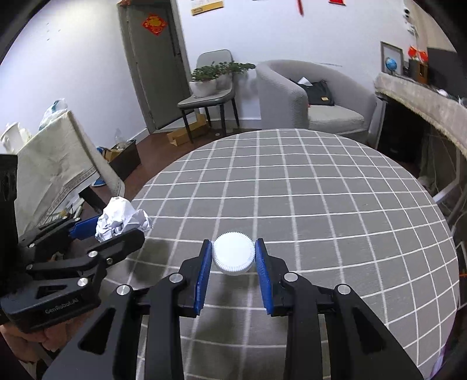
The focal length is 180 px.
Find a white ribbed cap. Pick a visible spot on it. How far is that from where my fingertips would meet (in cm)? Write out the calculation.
Where the fingertips would meet: at (234, 246), depth ~ 12.9 cm
White ribbed cap: at (232, 257), depth ~ 11.7 cm
Ahead = object depth - fingertip depth = 11.7 - 12.9 = -1.2 cm
Right of the fingertips ~ -0.1 cm
Down from the fingertips ~ 0.5 cm
Straight-line distance = sqrt(ahead**2 + right**2 + down**2) = sqrt((-1.2)**2 + (-0.1)**2 + 0.5**2) = 1.3 cm
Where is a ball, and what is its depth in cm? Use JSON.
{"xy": [121, 219], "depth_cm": 12.8}
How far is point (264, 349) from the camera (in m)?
0.093
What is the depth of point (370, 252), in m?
0.131
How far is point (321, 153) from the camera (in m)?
0.266
